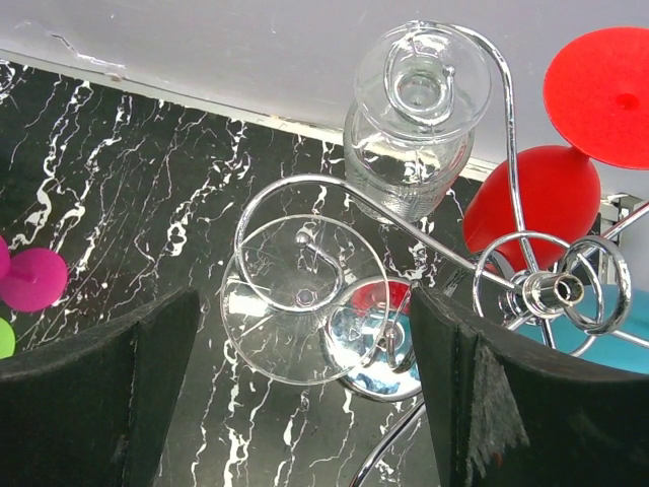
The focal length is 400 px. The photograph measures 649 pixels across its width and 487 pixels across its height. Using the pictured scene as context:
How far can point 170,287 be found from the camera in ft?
1.540

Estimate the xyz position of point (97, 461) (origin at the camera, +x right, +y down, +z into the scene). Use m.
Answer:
(-0.045, 0.043, 0.079)

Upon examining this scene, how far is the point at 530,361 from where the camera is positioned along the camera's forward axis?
7.6 cm

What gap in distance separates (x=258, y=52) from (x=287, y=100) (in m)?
0.080

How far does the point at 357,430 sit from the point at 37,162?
50.9cm

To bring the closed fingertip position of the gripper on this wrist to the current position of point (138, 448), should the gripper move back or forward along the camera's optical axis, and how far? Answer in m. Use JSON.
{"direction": "back", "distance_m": 0.053}

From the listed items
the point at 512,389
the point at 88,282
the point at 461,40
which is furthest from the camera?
the point at 88,282

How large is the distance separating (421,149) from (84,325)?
0.438m

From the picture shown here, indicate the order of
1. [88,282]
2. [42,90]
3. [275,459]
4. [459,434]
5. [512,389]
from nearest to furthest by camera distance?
[512,389] < [459,434] < [275,459] < [88,282] < [42,90]

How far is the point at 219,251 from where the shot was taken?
1.592 ft

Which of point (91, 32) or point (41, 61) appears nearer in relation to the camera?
point (91, 32)

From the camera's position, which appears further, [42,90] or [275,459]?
[42,90]

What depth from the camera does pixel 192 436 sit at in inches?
16.91

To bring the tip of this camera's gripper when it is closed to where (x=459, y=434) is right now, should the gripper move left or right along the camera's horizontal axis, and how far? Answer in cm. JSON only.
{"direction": "right", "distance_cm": 4.1}

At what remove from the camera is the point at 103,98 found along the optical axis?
0.527 meters

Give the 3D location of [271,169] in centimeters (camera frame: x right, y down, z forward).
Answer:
(-7.0, -10.0, 51.9)

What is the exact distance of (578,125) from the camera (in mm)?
176

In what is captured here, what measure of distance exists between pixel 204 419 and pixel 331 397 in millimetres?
142

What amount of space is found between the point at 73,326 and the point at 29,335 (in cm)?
4.7

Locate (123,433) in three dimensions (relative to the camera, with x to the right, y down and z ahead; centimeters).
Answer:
(-4.5, 4.2, 8.8)

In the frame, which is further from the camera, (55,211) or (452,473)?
(55,211)

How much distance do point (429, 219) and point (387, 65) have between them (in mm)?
368

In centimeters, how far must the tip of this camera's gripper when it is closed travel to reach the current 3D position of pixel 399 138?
8.0

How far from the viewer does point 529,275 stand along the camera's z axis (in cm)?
16.6

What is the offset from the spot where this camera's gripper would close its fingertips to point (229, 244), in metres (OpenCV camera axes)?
(-0.109, -0.021, 0.339)

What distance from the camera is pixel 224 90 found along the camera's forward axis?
1.741 ft

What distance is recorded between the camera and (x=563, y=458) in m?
0.062
